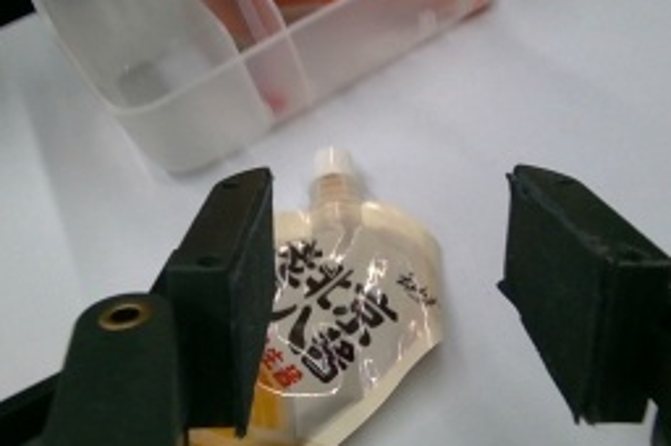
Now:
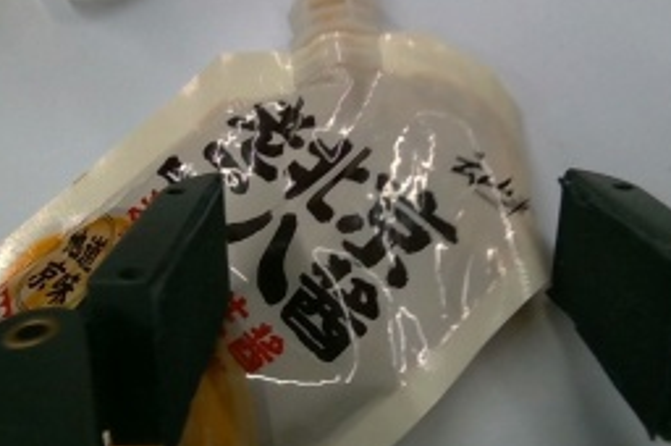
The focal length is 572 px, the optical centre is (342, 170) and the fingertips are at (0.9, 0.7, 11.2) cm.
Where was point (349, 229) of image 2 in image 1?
[340, 314]
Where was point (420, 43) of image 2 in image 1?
[385, 209]
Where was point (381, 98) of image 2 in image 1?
[360, 240]
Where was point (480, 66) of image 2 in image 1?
[418, 223]
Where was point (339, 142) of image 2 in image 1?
[336, 266]
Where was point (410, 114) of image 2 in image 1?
[376, 250]
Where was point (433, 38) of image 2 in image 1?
[393, 205]
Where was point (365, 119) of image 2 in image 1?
[351, 252]
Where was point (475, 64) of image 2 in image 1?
[415, 221]
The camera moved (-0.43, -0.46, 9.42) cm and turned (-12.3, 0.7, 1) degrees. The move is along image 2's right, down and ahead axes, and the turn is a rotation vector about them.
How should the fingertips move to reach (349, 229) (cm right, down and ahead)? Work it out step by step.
In image 1: (340, 314)
Lens distortion: small
Corrected for the turn = (340, 314) rotated by (12.3, -0.7, -1) degrees = (335, 188)
Disparity in y = 188 - 229 = -41 px
Pixels from centre = 188 - 170 = 18 px
Depth = (focal length × move down - pixels from centre × move ahead) / disparity = (572 × (-0.46) - 18 × 9.42) / (-41) = (-263.12 - 169.56) / (-41) = -432.68 / (-41) = 10.6 cm
Right of the camera = (x - centre x) × depth / focal length = (349 - 342) × 10.6 / 572 = 0.1 cm
Down from the camera = (y - centre y) × depth / focal length = (229 - 170) × 10.6 / 572 = 1.1 cm
From the fingertips = (right, down, depth) - fingertips = (0.1, 1.1, 10.6) - (0.9, 0.7, 11.2) = (-0.8, 0.4, -0.6) cm
Would closing now pinch that exact spot? yes
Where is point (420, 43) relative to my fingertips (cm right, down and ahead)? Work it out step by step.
In image 1: (385, 209)
Lens distortion: small
Corrected for the turn = (385, 209) rotated by (12.3, -0.7, -1) degrees = (378, 85)
Disparity in x = 378 - 420 = -42 px
Pixels from centre = 378 - 342 = 36 px
Depth = (focal length × move right - pixels from centre × move ahead) / disparity = (572 × (-0.43) - 36 × 9.42) / (-42) = (-245.96 - 339.12) / (-42) = -585.08 / (-42) = 13.9 cm
Right of the camera = (x - centre x) × depth / focal length = (420 - 342) × 13.9 / 572 = 1.9 cm
Down from the camera = (y - centre y) × depth / focal length = (43 - 170) × 13.9 / 572 = -3.1 cm
From the fingertips = (right, down, depth) - fingertips = (1.9, -3.1, 13.9) - (0.9, 0.7, 11.2) = (1.0, -3.8, 2.7) cm
Would closing now pinch that exact spot? no
